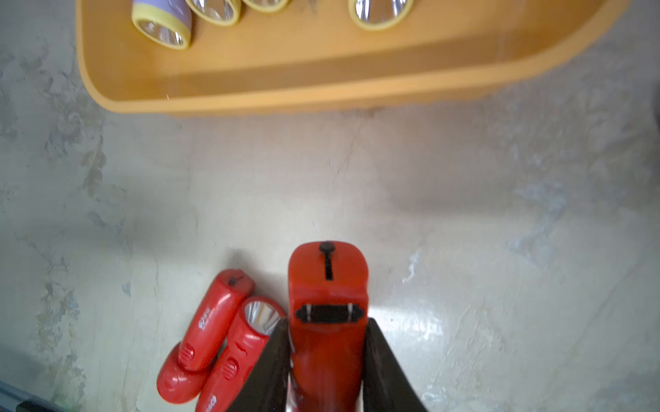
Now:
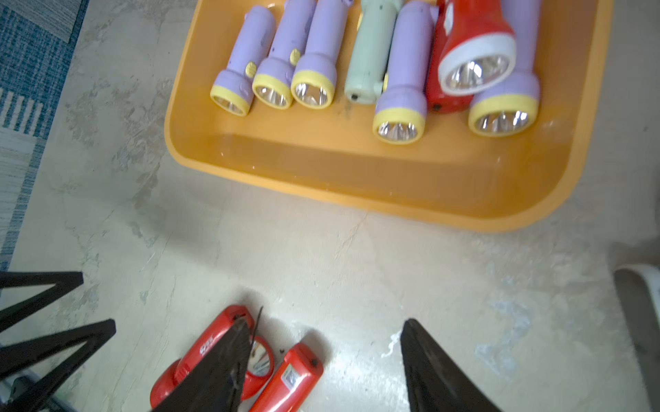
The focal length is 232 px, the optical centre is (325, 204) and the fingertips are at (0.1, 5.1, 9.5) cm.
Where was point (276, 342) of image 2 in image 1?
[283, 296]
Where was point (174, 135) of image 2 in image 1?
[94, 76]
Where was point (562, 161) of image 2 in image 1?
out of view
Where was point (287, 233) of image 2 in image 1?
[270, 176]
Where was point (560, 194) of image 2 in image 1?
[612, 8]
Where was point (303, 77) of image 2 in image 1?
out of view
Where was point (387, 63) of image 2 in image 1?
out of view
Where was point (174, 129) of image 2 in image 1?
[92, 69]
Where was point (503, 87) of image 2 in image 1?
out of view
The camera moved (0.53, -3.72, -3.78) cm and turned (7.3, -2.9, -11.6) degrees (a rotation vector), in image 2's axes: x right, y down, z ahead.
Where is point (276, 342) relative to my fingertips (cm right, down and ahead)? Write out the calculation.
In image 1: (283, 296)
Lens distortion: small, but non-square pixels can throw off triangulation
Estimated depth: about 25.4 cm
Right of the camera: about -5.4 cm
Down from the camera: about 14.2 cm
Offset = (right, down, depth) - fingertips = (-5.4, 14.2, 25.4) - (0.1, 5.1, 9.5) = (-5.5, 9.1, 15.9) cm
Between the fingers? no
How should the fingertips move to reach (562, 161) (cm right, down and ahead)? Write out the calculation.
In image 1: out of view, so can't triangulate
Estimated depth: about 14.3 cm
Right of the camera: about 14.7 cm
Down from the camera: about -2.5 cm
Offset = (right, down, depth) - fingertips = (14.7, -2.5, 14.3) - (0.1, 5.1, 9.5) = (14.6, -7.6, 4.8) cm
Between the fingers? no
